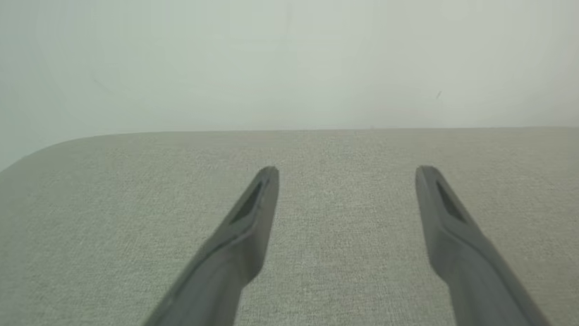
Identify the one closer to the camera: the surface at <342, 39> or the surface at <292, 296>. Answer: surface at <292, 296>
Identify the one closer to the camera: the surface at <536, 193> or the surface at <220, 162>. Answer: surface at <536, 193>
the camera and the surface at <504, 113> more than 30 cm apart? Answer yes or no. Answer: Yes.
